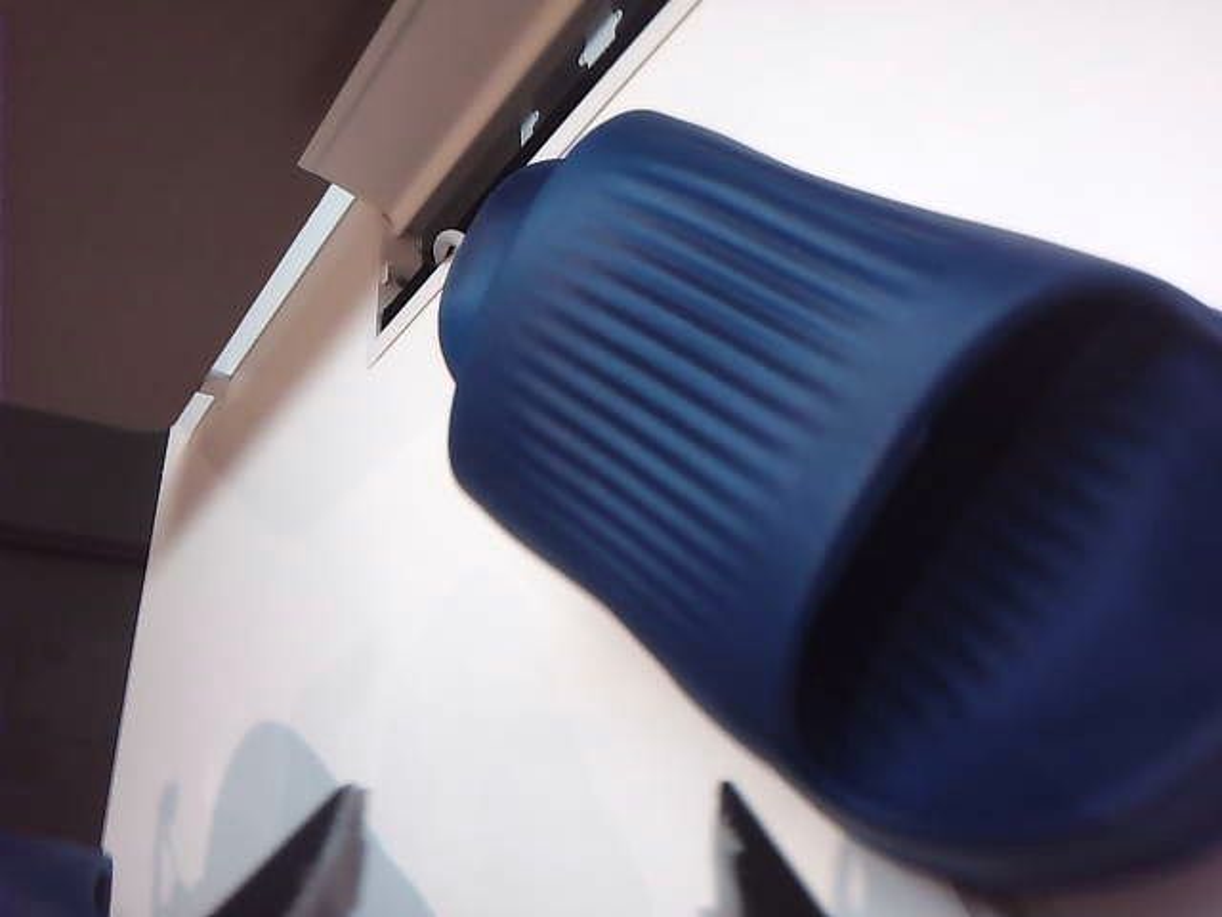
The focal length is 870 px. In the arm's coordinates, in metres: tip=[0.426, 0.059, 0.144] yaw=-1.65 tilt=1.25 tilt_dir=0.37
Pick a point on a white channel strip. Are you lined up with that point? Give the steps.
White channel strip: pixel (480, 115)
Where the gripper would land, going straight down: (944, 834)
Offset right in the image ≈ -0.217 m
Offset up in the image ≈ 0.350 m
Image right, in the arm's axes = (cos(yaw), sin(yaw)) = (cos(-1.65), sin(-1.65)) = (-0.079, -0.997)
Image up, in the arm's axes = (-sin(yaw), cos(yaw)) = (0.997, -0.079)
Move = offset right × image right + offset up × image up = -0.217 × (-0.079, -0.997) + 0.350 × (0.997, -0.079) = (0.366, 0.189) m
New position = tip + move = (0.426, 0.059) + (0.366, 0.189) = (0.792, 0.248) m
Distance to move = √(0.366² + 0.189²) = 0.412 m
Lined up (within 0.02 m)? 0.412 ≥ 0.02, so no
